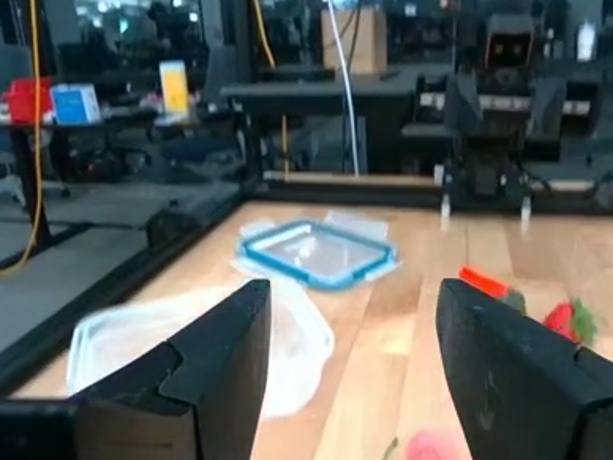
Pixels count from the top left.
(1) Horizontal and vertical move so the jaws point at the pink fruit?
Solution: Right by 6.0cm; down by 18.1cm.
(2) How much more must the gripper move forward for its fingers to be level with the pink fruit?
Solution: About 13.8cm.
(3) Which way is the strawberry at pixel [567, 320] from the gripper, left or right?
Solution: Right.
(4) What's the depth to the strawberry at pixel [567, 320]?
Solution: About 41.5cm.
(5) In the eye-in-hand camera, how far vertically is the strawberry at pixel [567, 320] from the gripper's approach line?
Solution: Down by 16.8cm.
